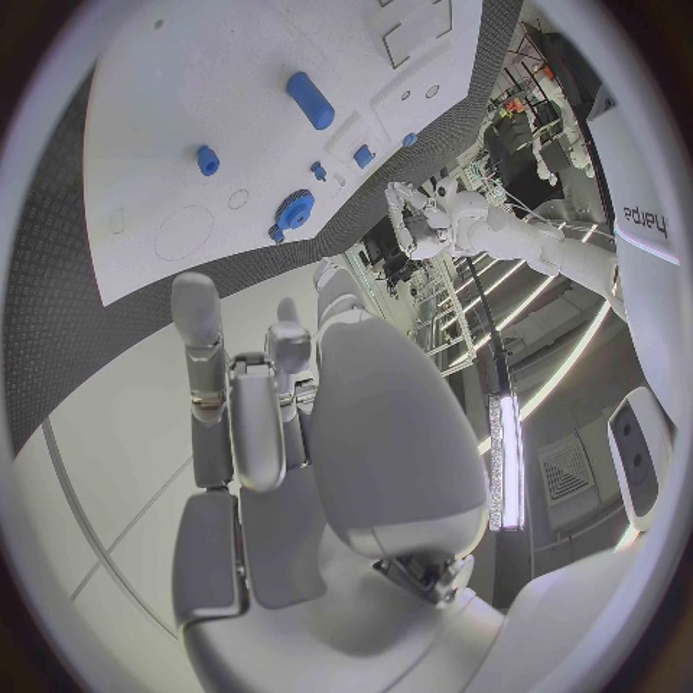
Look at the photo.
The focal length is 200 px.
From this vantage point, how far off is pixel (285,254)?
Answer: About 43.0 cm
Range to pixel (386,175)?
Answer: About 36.4 cm
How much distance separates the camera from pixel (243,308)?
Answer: About 103.4 cm
